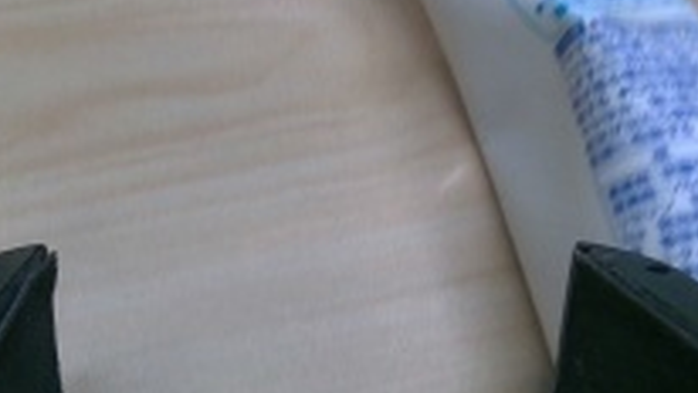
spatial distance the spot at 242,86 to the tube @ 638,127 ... 7.5 cm
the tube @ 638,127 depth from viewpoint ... 11.8 cm
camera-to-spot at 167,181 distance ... 14.0 cm
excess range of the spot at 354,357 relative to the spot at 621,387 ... 4.6 cm
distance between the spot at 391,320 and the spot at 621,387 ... 5.6 cm
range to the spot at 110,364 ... 12.2 cm
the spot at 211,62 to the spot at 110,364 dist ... 6.7 cm
